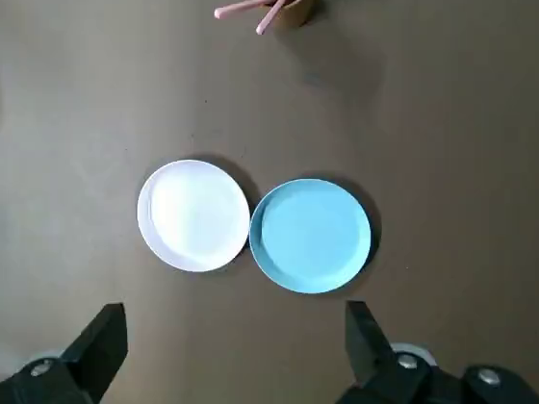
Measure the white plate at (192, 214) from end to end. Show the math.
Real size ≈ 18.4 cm
Opposite edges: (192, 160), (192, 270)
Size in pixels = 270 - 160 = 110 px
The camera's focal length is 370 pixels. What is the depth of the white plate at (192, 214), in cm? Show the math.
Depth = focal length × real size / size in pixels = 370 × 18.4 / 110 = 61.9 cm
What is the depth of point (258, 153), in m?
0.571
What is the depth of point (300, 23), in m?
0.511
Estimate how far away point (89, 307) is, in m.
0.673
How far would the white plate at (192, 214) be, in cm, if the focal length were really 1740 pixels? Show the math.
Depth = focal length × real size / size in pixels = 1740 × 18.4 / 110 = 291.1 cm
